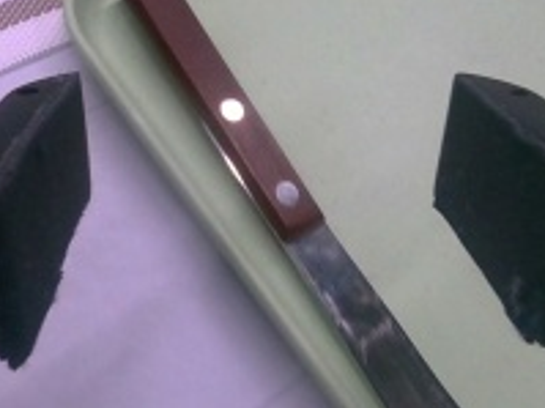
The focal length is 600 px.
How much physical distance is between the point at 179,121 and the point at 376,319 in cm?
7.5

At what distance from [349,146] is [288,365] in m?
0.062

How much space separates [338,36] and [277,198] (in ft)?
0.204

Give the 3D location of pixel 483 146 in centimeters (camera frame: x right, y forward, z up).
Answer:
(3.4, 9.9, 0.9)

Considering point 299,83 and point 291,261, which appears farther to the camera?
point 299,83

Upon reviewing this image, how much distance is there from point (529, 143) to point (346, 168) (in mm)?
77

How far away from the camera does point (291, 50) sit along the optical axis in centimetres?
18.0

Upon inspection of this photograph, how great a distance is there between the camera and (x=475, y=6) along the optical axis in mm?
200

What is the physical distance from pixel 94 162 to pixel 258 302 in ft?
0.192

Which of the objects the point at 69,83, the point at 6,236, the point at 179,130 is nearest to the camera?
the point at 6,236

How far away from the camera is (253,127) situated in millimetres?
162

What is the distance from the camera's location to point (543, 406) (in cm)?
14.6

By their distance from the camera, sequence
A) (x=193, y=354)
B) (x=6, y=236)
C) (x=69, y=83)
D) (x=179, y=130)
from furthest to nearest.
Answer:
(x=179, y=130), (x=193, y=354), (x=69, y=83), (x=6, y=236)

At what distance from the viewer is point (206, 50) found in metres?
0.169

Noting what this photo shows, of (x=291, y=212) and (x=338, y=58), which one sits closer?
(x=291, y=212)

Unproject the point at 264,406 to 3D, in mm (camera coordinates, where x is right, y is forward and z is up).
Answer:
(-2, 139, -46)

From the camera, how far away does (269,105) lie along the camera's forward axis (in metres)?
0.170

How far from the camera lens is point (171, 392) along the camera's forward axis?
137 millimetres

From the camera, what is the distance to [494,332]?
0.497 ft

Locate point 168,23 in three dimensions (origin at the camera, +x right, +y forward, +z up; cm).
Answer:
(-3.1, 17.0, 5.3)

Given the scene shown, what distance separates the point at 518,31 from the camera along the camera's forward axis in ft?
0.648

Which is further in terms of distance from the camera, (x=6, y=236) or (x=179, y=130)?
(x=179, y=130)

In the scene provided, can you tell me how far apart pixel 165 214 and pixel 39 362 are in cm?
4.7
